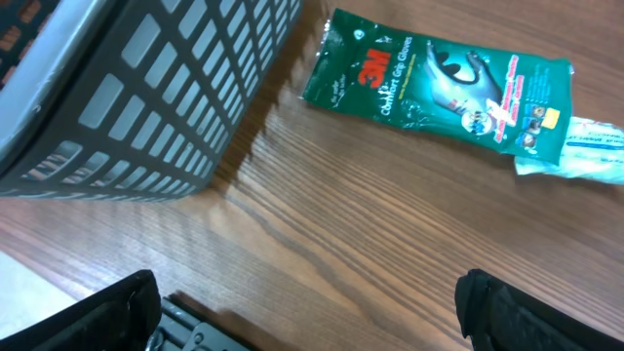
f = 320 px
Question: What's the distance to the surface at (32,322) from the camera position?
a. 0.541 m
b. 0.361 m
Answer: b

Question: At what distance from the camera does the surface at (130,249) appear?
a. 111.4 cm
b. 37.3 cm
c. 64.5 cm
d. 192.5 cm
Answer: b

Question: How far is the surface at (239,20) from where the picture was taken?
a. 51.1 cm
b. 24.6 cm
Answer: b

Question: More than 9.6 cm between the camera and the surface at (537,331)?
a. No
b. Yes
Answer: a

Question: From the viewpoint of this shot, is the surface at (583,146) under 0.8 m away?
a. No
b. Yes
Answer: b

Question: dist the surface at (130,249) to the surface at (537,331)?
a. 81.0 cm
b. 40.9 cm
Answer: b

